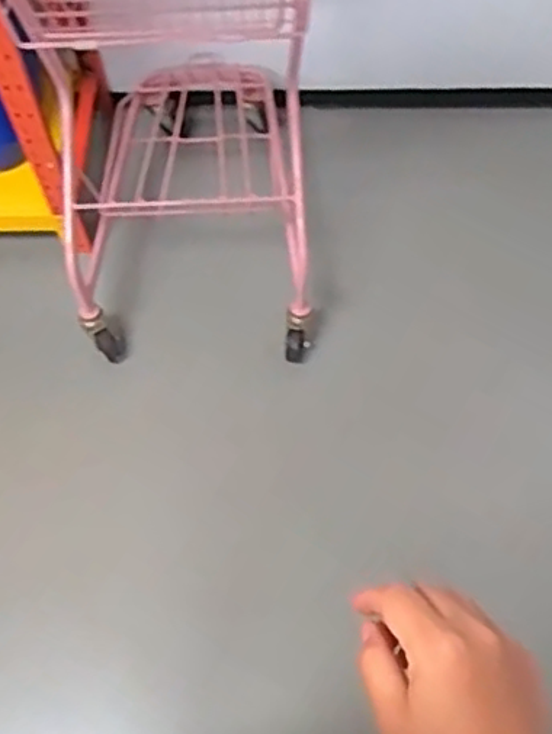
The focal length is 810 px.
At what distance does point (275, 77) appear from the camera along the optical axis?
167.3 centimetres

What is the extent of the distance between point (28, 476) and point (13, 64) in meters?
0.800

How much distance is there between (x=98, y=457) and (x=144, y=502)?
133 mm

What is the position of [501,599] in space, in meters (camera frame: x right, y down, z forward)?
(0.445, 0.460, 1.626)

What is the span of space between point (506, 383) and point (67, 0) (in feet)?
3.415

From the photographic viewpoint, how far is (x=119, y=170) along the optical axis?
1604 millimetres

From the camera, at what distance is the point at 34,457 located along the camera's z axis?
1643mm

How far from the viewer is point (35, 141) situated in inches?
54.76

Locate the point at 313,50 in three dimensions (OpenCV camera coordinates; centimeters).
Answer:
(8.1, -70.4, 178.3)

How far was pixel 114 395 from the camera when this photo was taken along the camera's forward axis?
1.631 metres

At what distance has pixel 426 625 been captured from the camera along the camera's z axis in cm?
36.9

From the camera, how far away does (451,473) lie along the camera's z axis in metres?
1.625

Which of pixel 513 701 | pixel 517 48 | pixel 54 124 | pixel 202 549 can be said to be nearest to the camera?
pixel 513 701

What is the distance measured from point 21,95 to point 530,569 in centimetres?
127.9

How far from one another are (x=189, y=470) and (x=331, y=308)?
423 mm

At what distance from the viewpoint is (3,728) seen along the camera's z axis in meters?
1.388

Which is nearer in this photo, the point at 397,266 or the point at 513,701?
the point at 513,701

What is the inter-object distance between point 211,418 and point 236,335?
6.67 inches

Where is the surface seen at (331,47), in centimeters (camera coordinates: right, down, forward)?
(12.3, -70.9, 178.0)

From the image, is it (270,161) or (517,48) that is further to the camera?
(517,48)

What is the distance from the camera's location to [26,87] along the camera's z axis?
129.5 centimetres

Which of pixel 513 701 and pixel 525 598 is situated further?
pixel 525 598

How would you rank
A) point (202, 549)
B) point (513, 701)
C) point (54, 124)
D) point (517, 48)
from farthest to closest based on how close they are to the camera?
point (517, 48) → point (202, 549) → point (54, 124) → point (513, 701)
